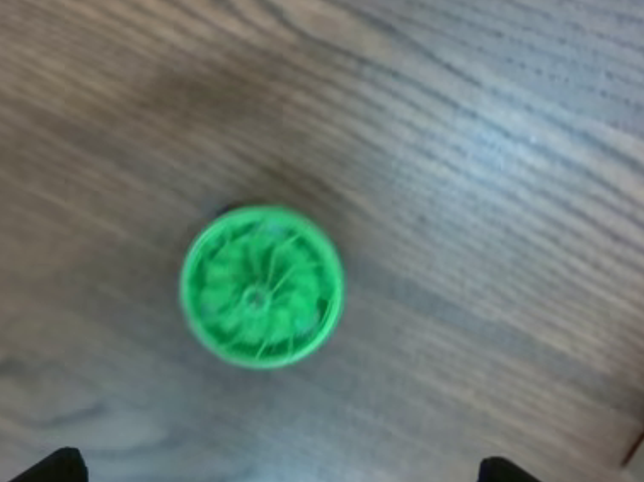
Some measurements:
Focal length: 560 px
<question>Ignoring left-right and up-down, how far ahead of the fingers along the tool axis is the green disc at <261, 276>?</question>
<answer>Looks like 0.082 meters.</answer>
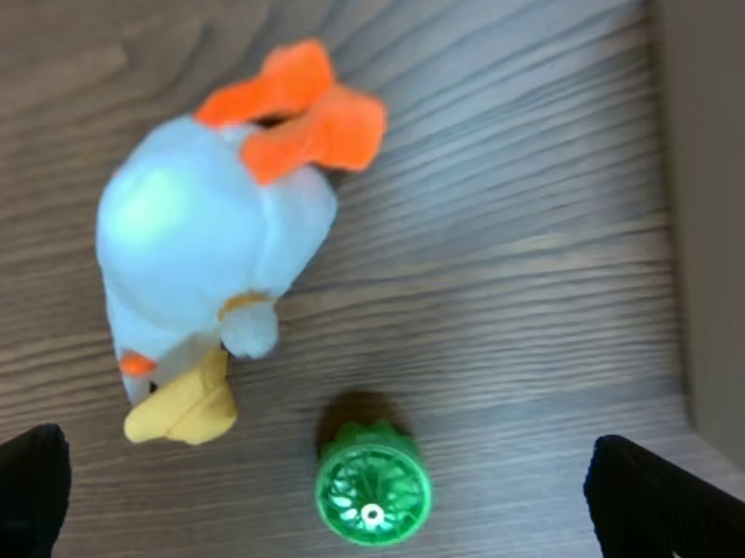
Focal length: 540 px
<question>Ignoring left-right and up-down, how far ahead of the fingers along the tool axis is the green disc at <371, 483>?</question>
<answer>Looks like 0.092 meters.</answer>
